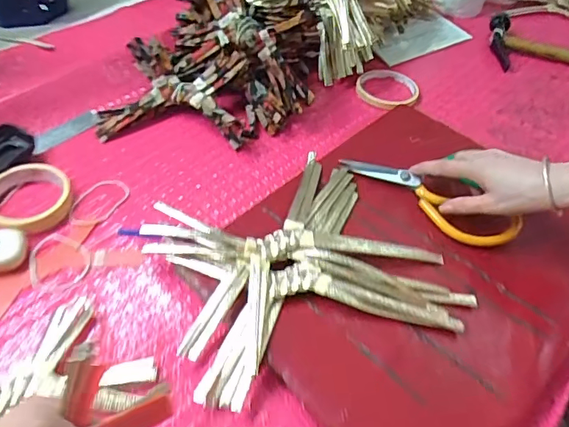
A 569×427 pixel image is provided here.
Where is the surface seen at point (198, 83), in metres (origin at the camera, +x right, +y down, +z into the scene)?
(-0.115, -0.173, 0.622)

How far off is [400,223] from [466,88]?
1.106 ft

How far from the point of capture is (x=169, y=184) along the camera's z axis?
0.557 m

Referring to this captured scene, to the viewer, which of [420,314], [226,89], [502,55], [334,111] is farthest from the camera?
[502,55]

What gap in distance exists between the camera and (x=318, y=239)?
464 mm

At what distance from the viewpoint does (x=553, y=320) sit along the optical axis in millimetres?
459

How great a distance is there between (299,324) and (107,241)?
22.2 cm

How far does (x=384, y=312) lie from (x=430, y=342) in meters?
0.045

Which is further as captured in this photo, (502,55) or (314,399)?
(502,55)

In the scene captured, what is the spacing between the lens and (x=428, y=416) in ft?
1.282

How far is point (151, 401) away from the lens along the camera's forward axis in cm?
33.8

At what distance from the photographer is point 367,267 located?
45.8cm

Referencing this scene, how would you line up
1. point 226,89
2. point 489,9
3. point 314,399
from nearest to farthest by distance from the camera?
point 314,399, point 226,89, point 489,9

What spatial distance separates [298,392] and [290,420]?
0.023 metres

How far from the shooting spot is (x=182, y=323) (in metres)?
0.440

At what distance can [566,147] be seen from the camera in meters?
0.661

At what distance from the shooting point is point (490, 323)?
1.467 feet

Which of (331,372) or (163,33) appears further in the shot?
(163,33)

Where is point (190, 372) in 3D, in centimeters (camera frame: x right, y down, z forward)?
(-8.2, 13.9, 40.8)

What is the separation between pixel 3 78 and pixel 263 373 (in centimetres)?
51.1

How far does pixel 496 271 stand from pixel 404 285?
0.104m

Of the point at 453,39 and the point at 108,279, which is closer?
the point at 108,279

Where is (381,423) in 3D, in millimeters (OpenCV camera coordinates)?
(77, 168, 388)
